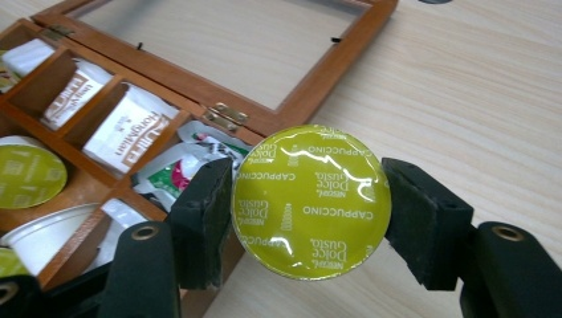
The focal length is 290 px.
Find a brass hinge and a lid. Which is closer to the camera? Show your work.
Brass hinge: at (225, 115), depth ~ 17.3 cm
Lid: at (310, 195), depth ~ 8.1 cm
Compare the depths: 8.1 < 17.3
Closer: lid
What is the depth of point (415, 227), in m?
0.07
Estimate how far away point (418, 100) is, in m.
0.23
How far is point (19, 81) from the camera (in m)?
0.20
